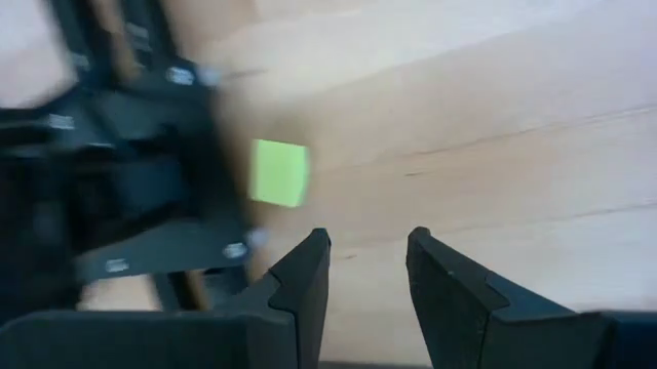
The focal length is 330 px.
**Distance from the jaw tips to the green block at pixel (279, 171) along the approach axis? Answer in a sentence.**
Along the tool axis, the green block at pixel (279, 171) sits beyond the tool tip by 8.5 centimetres.

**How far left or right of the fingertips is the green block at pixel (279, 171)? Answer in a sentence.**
I need to move sideways to line up with the green block at pixel (279, 171), and the move is 4.0 centimetres left.

